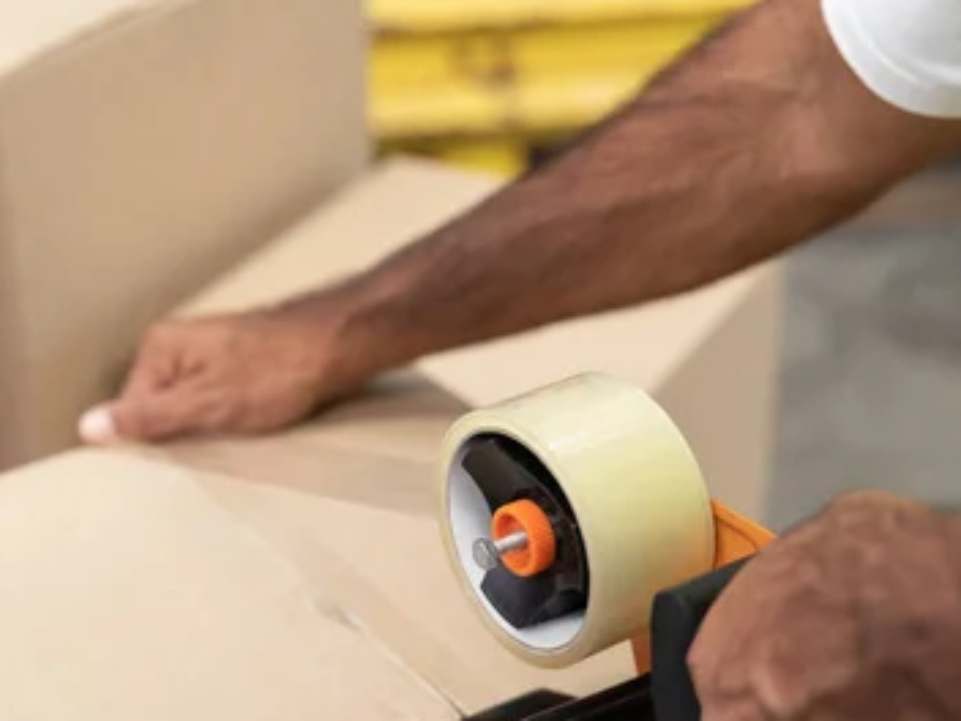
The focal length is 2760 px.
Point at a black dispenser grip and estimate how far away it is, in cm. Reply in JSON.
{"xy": [675, 651], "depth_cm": 99.1}
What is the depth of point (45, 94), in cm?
135.4
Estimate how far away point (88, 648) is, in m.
1.163
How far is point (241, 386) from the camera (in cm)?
132.5
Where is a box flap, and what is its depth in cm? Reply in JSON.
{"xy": [156, 675], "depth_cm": 114.8}
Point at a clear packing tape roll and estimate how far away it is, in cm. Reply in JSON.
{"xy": [601, 509], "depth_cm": 104.7}
